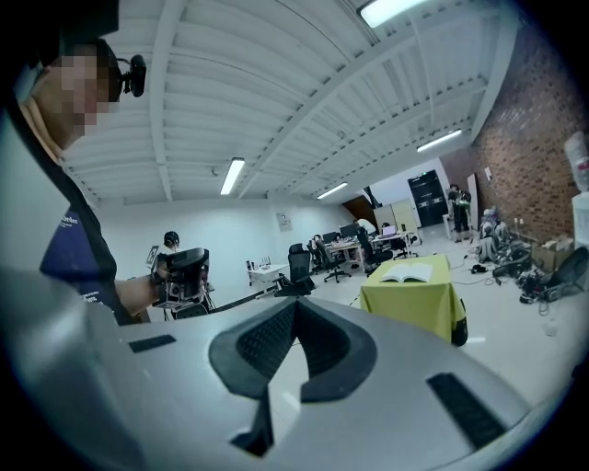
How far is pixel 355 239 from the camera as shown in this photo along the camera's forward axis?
3897 millimetres

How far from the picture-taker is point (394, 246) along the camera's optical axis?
336.8 cm

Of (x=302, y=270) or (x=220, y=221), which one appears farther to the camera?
(x=220, y=221)

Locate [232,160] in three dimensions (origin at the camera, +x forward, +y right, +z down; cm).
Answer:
(182.4, -96.0, -105.5)

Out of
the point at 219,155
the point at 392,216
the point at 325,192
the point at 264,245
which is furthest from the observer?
the point at 392,216

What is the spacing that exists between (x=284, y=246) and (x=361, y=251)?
2185mm

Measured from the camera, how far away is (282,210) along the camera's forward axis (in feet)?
14.680

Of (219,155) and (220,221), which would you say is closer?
(219,155)

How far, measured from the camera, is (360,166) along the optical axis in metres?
3.919

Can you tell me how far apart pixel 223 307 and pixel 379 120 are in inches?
205.00

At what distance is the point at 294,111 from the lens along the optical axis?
5.404 feet

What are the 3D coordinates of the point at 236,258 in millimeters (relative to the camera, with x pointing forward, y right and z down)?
(3326, -1549, 703)

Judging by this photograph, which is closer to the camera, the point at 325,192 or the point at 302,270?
the point at 302,270

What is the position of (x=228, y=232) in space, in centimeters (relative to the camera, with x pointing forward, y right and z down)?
(337.7, -176.7, 2.3)

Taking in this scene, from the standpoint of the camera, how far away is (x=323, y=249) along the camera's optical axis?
340.4 centimetres

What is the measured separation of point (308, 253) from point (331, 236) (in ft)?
9.073

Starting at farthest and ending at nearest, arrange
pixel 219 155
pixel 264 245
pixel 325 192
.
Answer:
pixel 325 192 > pixel 264 245 > pixel 219 155

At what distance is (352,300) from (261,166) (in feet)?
9.791

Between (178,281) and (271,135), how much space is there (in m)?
2.504

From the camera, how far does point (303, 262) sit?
2.346 metres

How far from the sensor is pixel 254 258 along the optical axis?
3.615 meters

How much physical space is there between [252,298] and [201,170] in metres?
3.245

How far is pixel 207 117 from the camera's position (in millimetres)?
1336
